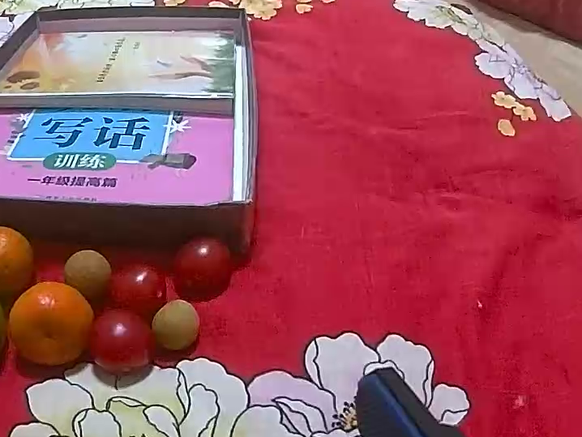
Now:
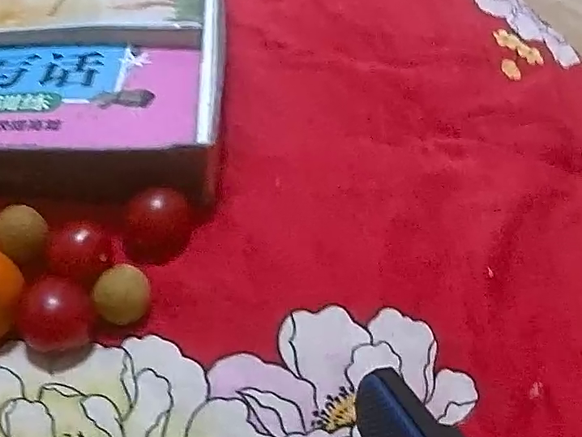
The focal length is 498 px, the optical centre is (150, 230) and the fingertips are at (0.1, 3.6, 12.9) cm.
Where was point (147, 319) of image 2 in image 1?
[197, 345]
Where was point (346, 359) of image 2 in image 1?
[359, 374]
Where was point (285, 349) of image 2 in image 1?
[310, 366]
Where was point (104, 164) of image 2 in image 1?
[156, 217]
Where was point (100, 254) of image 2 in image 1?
[158, 292]
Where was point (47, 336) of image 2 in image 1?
[114, 358]
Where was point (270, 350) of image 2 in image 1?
[298, 367]
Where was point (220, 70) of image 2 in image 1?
[251, 137]
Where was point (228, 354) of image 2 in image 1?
[264, 371]
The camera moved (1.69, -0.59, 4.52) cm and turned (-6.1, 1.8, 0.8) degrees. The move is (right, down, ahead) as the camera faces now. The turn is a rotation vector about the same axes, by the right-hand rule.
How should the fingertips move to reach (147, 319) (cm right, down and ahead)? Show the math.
Same point in image 1: (197, 345)
Lens distortion: small
With the camera's turn undone = (197, 345) rotated by (6.1, -1.8, -0.8) degrees = (182, 290)
Shift in x = 182 - 147 = 35 px
Pixels from centre = 182 - 150 = 32 px
Depth = (focal length · move right - pixels from centre · move ahead) / shift = (498 · 1.69 - 32 · 4.52) / 35 = (841.62 - 144.64) / 35 = 696.98 / 35 = 19.9 cm
Right of the camera = (x - centre x) · depth / focal length = (147 - 150) · 19.9 / 498 = -0.1 cm
Down from the camera = (y - centre y) · depth / focal length = (319 - 230) · 19.9 / 498 = 3.6 cm
From the fingertips = (right, down, depth) - fingertips = (-0.1, 3.6, 19.9) - (0.1, 3.6, 12.9) = (-0.2, 0.0, 7.0) cm
Between the fingers? no
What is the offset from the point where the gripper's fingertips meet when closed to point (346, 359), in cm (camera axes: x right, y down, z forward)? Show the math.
Same point in image 1: (359, 374)
Lens distortion: too large to triangulate
Estimated depth ≈ 17.1 cm
Right of the camera ≈ 7.3 cm
Down from the camera ≈ 4.8 cm
From the fingertips = (right, down, depth) - fingertips = (7.3, 4.8, 17.1) - (0.1, 3.6, 12.9) = (7.2, 1.2, 4.2) cm
Between the fingers? no
